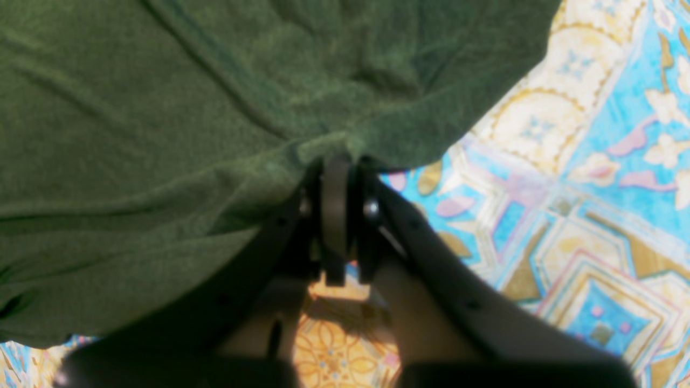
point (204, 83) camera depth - 142mm.
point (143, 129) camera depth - 148mm.
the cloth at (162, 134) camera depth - 146mm.
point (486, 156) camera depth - 131mm.
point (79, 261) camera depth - 150mm.
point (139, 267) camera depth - 143mm.
